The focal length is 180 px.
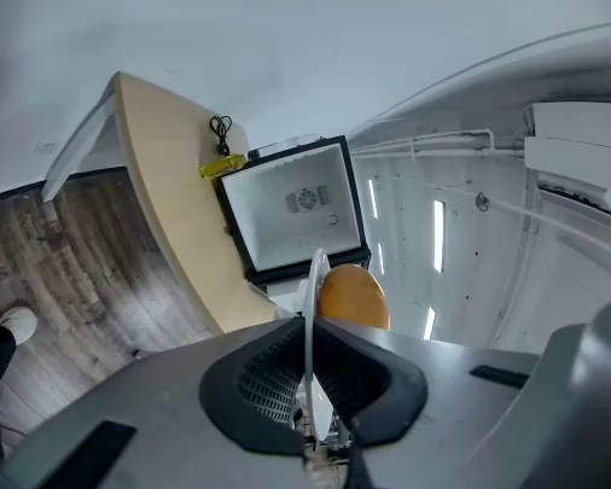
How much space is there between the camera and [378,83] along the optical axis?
72.8cm

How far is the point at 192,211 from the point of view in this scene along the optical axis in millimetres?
429

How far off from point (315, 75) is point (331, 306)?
0.821 metres

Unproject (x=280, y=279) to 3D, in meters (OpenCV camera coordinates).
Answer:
(-0.087, 0.125, 0.638)

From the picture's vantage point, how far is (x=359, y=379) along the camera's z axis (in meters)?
0.071

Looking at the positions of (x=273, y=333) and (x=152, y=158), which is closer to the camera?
(x=273, y=333)

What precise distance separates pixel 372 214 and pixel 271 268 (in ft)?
14.847

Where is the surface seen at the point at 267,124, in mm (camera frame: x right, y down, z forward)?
(-263, -829, 1096)

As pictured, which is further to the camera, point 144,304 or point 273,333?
point 144,304

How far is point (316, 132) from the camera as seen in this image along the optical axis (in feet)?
6.348

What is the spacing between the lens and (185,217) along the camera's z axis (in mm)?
398

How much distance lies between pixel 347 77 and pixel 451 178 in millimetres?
2653

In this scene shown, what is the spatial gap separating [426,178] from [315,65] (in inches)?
128.56

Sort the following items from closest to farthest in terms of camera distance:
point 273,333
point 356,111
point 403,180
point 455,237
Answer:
point 273,333, point 356,111, point 455,237, point 403,180

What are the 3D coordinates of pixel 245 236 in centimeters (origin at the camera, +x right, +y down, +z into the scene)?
(-21.2, -2.8, 62.7)

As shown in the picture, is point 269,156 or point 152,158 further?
point 269,156

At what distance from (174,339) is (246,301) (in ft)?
2.635

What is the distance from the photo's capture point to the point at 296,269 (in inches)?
24.98

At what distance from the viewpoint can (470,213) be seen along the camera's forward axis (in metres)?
2.092

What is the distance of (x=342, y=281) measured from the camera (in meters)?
0.136

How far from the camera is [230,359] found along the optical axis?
2.61 inches

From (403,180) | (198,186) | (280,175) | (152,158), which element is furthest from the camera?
(403,180)

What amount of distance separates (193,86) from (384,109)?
1655 mm
